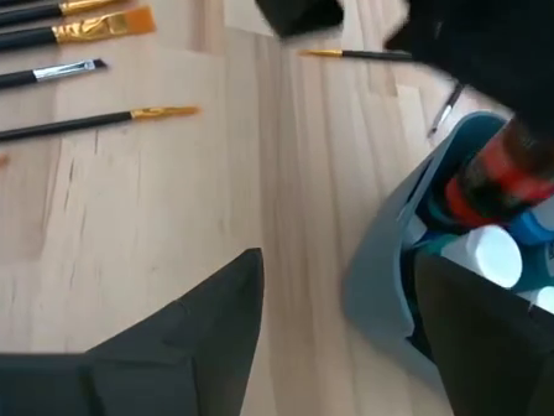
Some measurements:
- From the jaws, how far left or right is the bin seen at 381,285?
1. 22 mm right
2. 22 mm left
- 1
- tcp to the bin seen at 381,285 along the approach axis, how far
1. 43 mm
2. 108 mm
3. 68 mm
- 3
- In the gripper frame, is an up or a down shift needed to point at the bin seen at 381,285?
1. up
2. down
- 2
